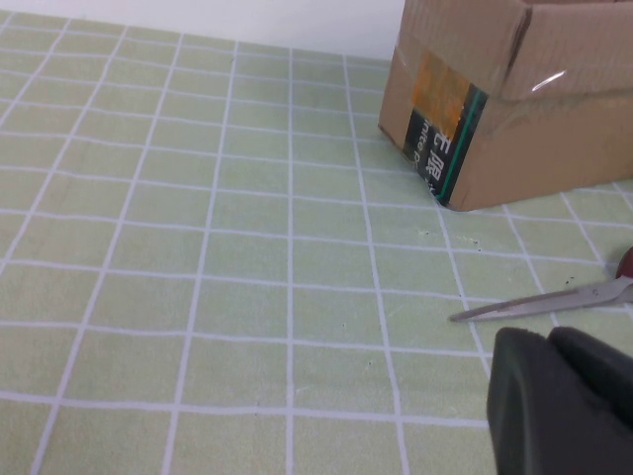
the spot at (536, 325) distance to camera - 32.0 centimetres
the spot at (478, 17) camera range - 32.7 centimetres
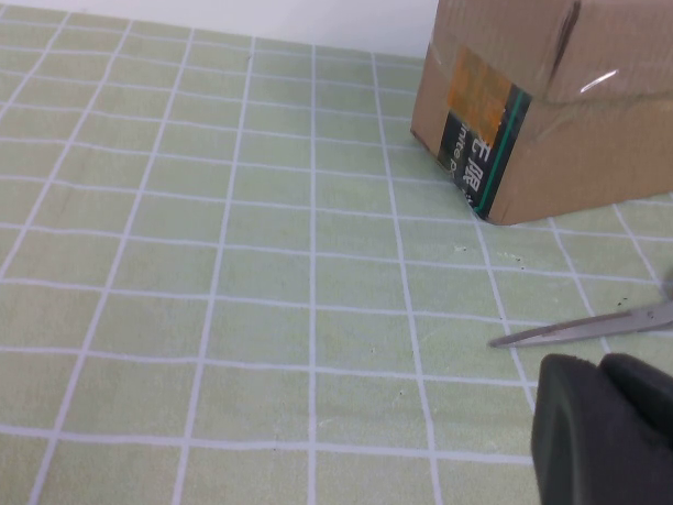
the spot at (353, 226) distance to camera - 37.3 centimetres
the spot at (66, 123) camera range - 41.5 centimetres
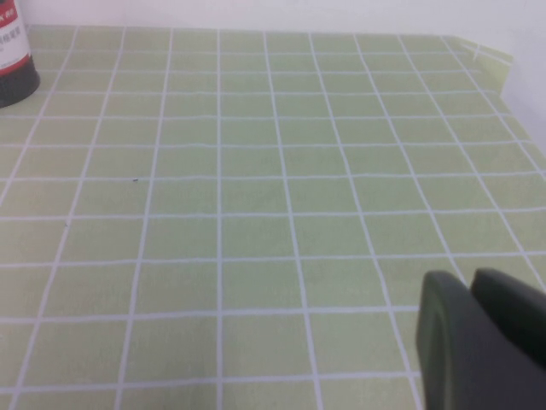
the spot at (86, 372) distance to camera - 26.8 centimetres
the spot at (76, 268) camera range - 32.0 centimetres
